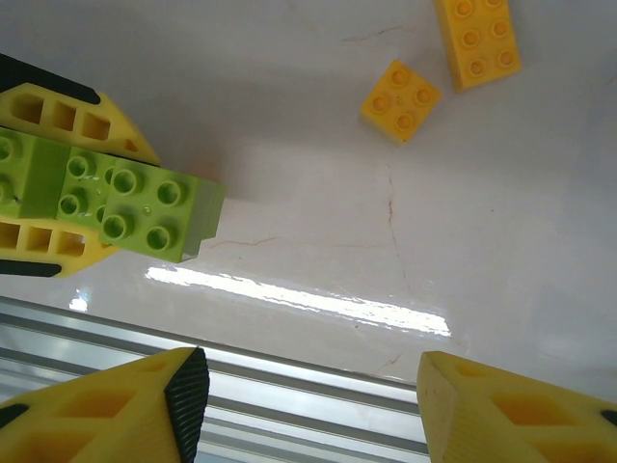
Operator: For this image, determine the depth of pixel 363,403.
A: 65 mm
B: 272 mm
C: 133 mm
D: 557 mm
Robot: B: 272 mm
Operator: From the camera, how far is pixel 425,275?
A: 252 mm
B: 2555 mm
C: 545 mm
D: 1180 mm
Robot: A: 252 mm
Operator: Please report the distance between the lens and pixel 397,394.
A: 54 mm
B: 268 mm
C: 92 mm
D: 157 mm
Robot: B: 268 mm
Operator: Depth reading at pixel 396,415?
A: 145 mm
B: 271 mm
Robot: B: 271 mm
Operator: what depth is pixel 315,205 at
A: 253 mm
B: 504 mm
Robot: A: 253 mm
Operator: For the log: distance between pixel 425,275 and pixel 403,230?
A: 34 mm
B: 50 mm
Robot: A: 34 mm
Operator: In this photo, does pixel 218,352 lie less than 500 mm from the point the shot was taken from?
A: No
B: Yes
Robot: B: Yes
